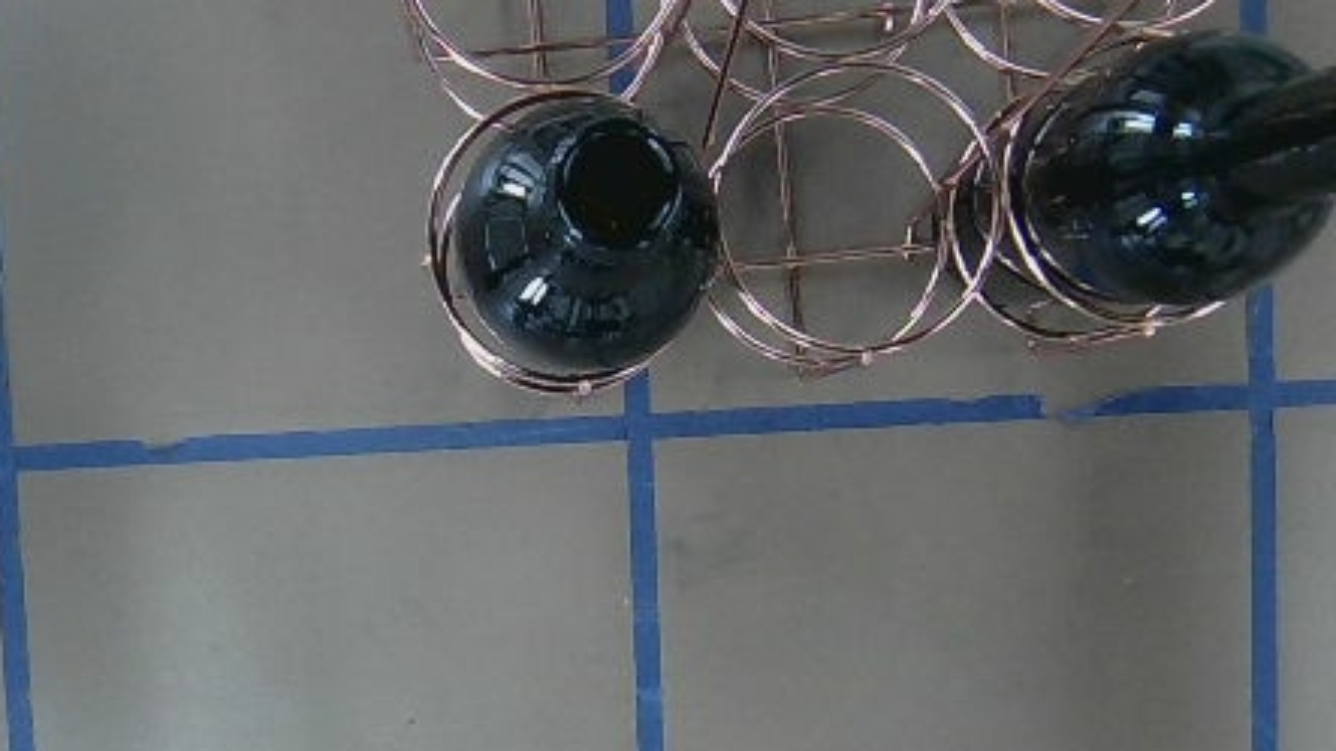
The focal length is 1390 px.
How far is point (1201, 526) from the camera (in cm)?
53.4
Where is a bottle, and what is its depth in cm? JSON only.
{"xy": [586, 215], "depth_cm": 27.7}
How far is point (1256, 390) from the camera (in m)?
0.53
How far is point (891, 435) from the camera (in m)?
0.53
